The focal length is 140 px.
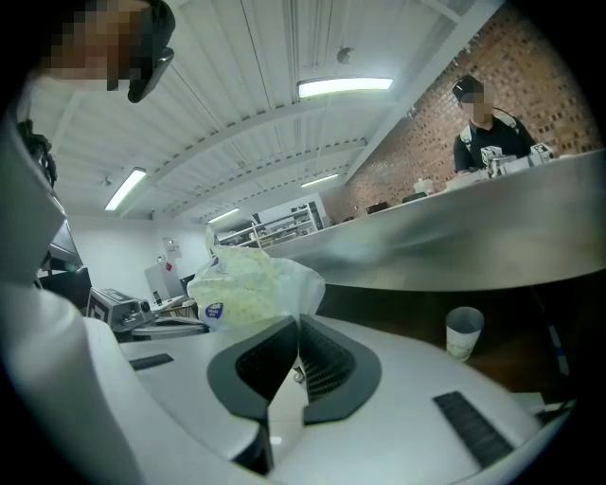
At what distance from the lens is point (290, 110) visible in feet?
4.764

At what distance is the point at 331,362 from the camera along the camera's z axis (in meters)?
0.068

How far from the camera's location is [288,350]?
0.298 ft

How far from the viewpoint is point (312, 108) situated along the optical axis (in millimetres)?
1436

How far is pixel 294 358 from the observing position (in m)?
0.097
